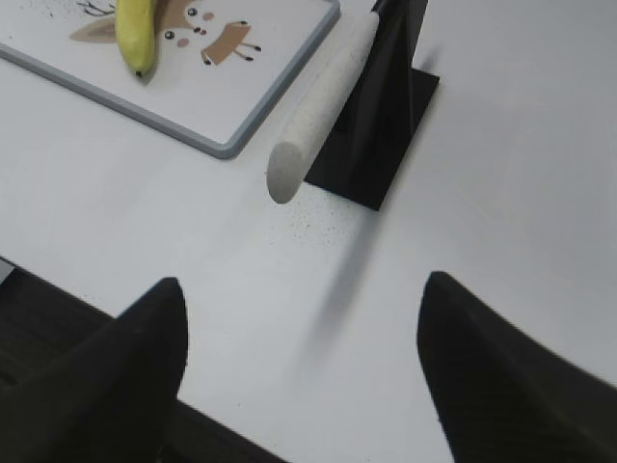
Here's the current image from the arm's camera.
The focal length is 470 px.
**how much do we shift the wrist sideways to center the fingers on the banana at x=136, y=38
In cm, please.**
14.3 centimetres to the left or so.

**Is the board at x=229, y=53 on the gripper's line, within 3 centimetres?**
No.

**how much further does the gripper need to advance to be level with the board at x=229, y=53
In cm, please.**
Around 37.8 centimetres to go.

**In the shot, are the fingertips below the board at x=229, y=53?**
Yes.

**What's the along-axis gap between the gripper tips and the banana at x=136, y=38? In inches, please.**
Roughly 13.9 inches.

